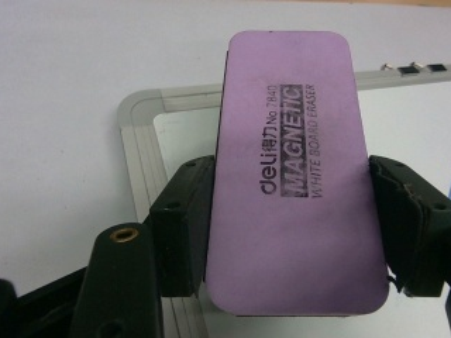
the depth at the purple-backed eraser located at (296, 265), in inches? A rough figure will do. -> 3in
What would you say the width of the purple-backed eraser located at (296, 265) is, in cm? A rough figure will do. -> 5cm
